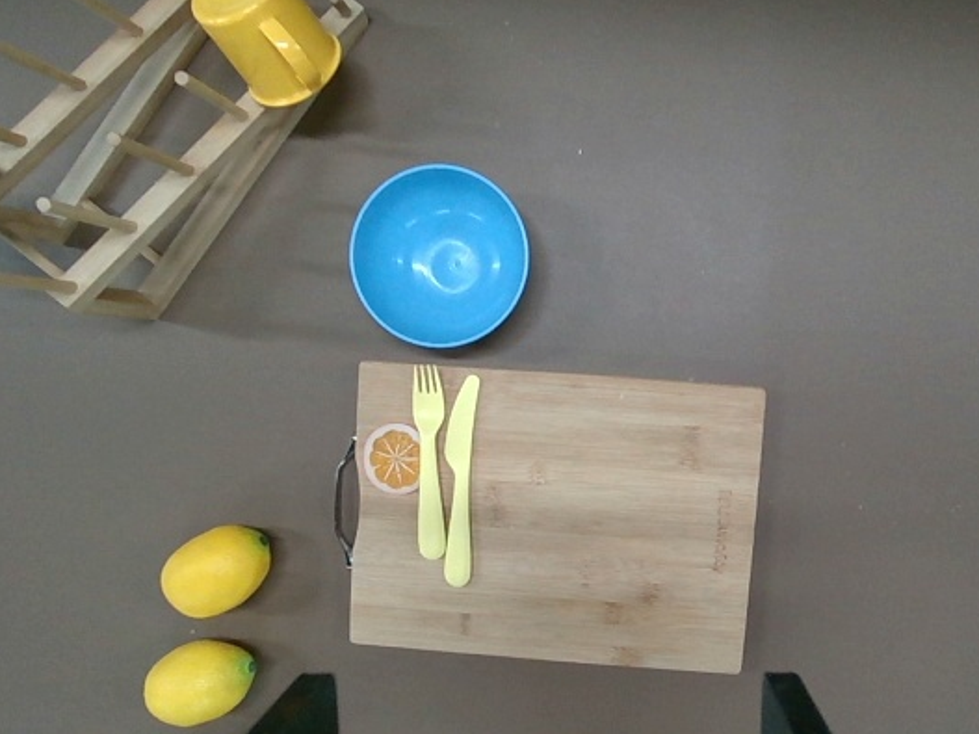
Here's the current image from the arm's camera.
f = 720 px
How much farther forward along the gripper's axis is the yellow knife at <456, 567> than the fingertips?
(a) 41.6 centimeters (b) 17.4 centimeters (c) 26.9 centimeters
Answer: (a) 41.6 centimeters
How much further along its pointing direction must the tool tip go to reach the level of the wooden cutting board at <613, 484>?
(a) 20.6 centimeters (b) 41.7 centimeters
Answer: (b) 41.7 centimeters
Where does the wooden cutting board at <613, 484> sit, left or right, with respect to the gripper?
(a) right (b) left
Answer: (a) right
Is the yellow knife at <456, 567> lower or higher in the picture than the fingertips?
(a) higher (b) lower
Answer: (a) higher
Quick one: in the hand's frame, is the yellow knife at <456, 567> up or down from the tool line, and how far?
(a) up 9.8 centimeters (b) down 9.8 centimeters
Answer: (b) down 9.8 centimeters
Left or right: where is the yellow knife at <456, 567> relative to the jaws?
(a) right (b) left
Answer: (b) left
